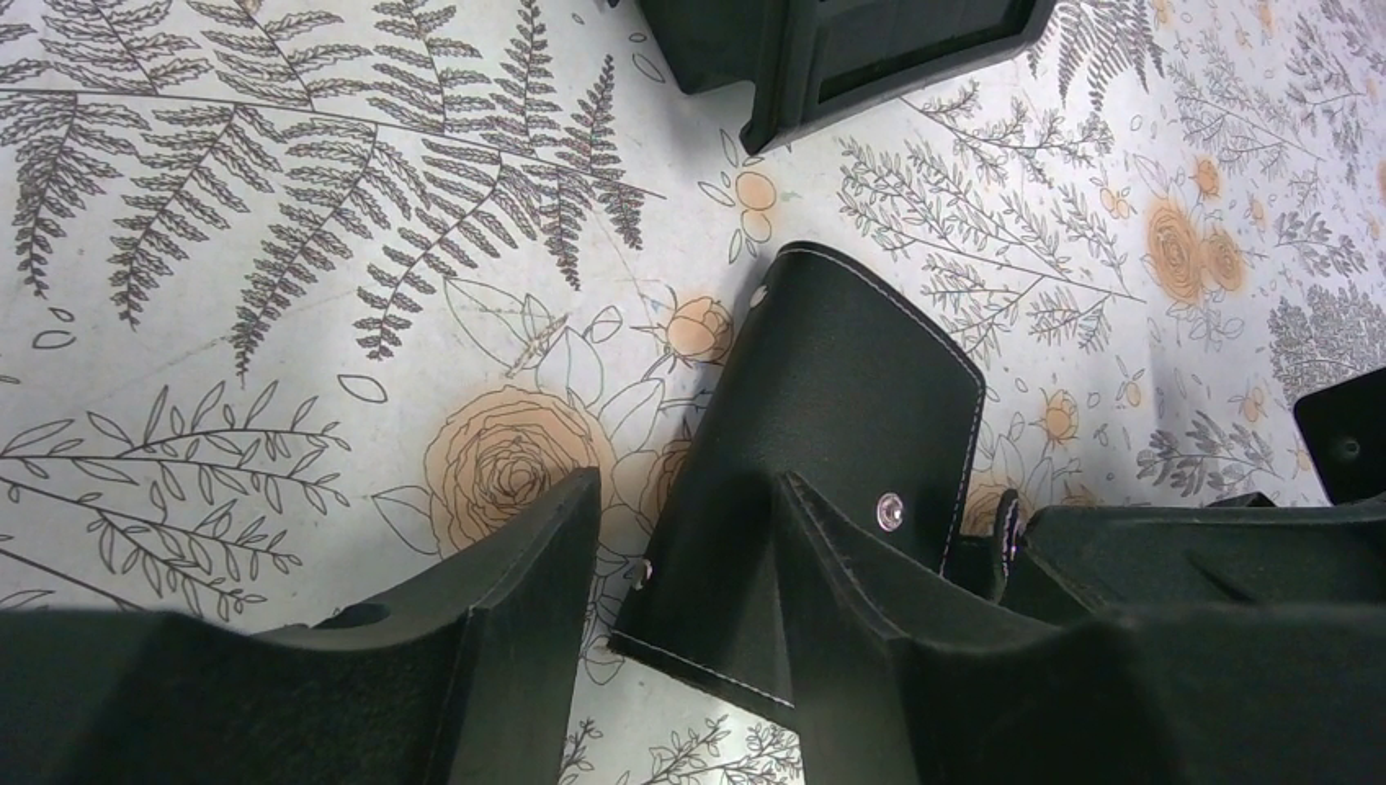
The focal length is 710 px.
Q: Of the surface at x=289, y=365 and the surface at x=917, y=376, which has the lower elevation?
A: surface at x=289, y=365
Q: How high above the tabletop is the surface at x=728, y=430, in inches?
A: 0.6
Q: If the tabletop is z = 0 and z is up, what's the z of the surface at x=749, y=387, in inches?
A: 0.6
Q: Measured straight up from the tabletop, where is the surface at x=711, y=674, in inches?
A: 0.6
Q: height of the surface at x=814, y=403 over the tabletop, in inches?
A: 0.8
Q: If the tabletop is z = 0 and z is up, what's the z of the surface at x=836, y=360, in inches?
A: 0.8
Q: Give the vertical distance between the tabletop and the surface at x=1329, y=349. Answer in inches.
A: 0.0
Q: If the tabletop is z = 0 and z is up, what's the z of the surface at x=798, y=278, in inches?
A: 0.7
